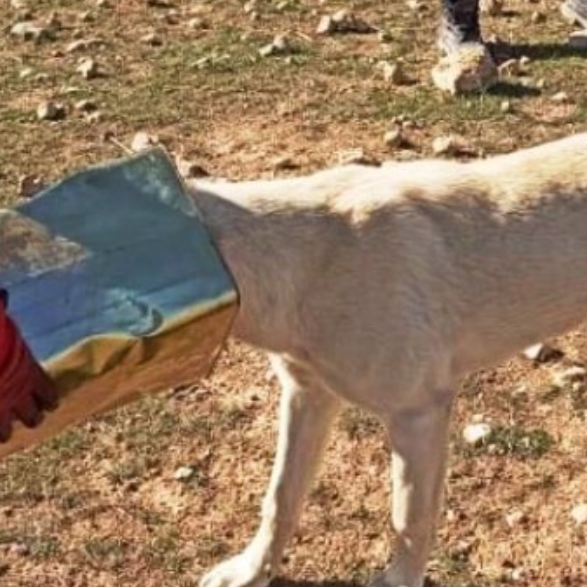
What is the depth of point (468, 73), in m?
6.28
